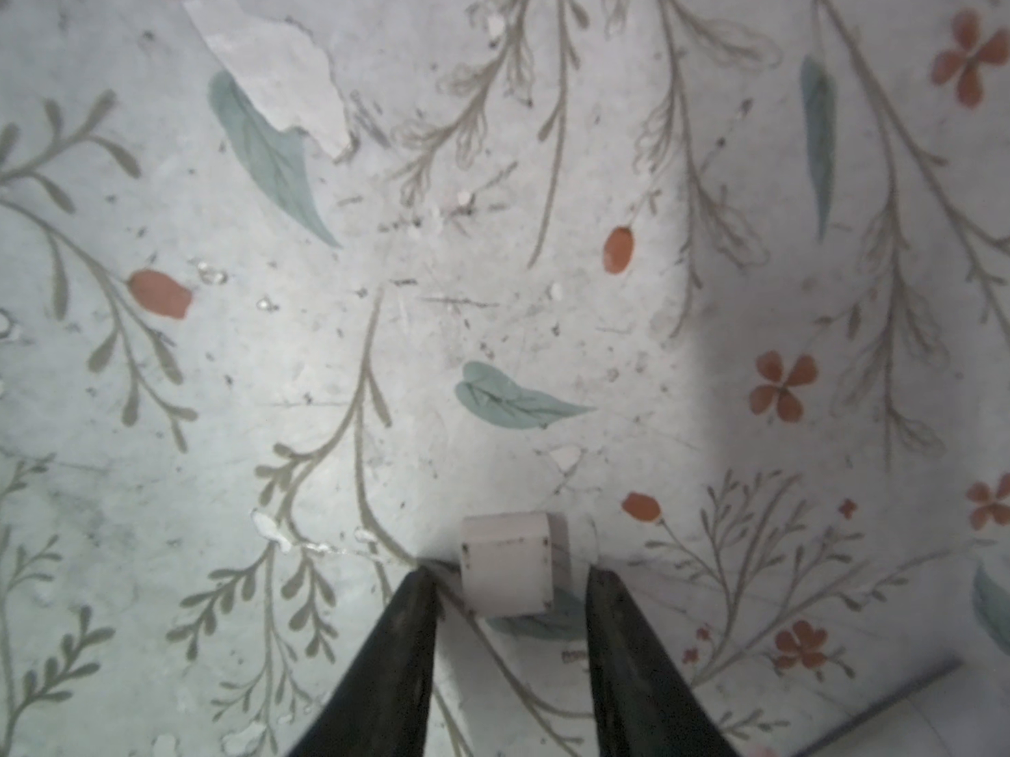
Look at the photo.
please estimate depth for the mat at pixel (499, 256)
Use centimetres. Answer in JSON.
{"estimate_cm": 8.5}
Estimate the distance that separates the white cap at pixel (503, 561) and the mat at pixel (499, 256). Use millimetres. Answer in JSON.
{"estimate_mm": 56}
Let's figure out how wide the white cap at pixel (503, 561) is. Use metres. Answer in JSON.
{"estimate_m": 0.018}
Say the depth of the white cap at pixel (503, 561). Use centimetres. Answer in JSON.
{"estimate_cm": 9.1}
